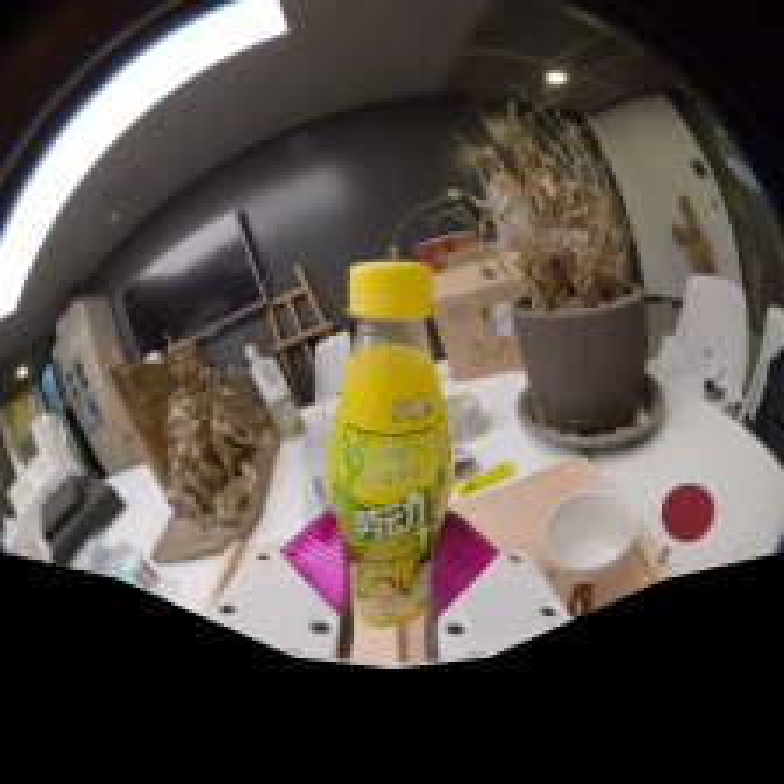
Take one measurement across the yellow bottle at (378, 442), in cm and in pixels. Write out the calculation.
Real span ≈ 4.2 cm
Endpoints: (330, 442), (449, 442)
Span in the image = 449 - 330 = 119 px
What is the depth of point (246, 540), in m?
0.451
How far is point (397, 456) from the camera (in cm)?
9.9
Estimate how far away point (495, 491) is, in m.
0.386
